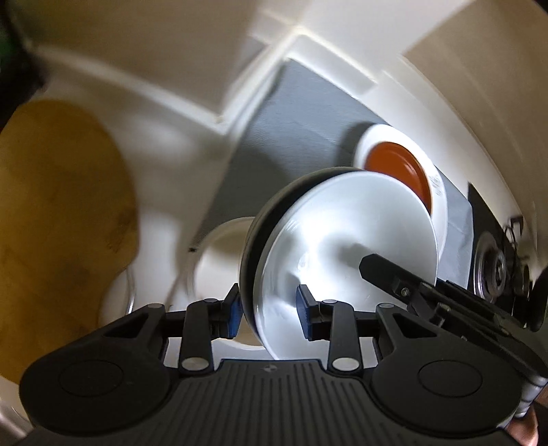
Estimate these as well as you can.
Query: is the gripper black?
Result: Yes, it's black
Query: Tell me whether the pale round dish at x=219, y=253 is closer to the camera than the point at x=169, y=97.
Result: no
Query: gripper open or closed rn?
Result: Open, around a white item
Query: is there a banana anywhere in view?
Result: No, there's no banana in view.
